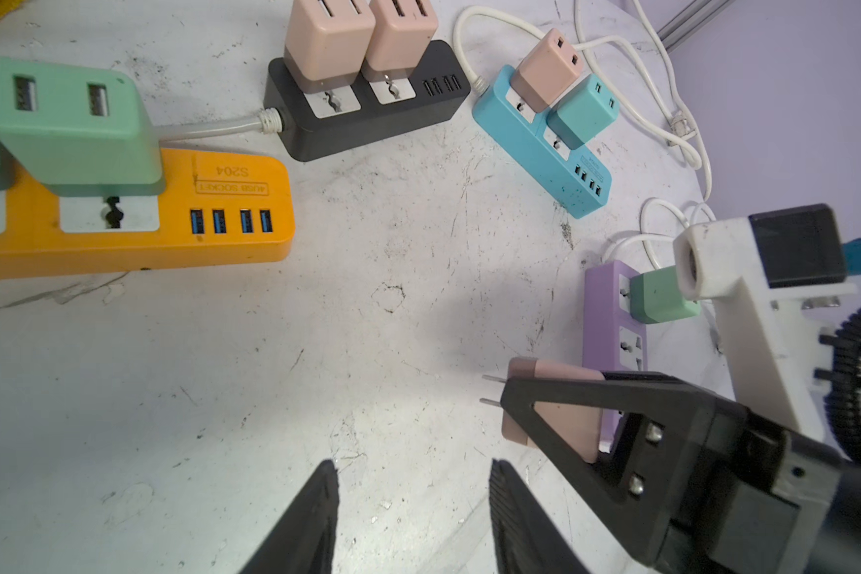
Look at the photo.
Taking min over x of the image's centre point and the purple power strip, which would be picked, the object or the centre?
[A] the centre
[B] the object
A
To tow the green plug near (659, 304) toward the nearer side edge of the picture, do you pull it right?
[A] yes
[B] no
A
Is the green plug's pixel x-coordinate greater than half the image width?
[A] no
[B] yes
B
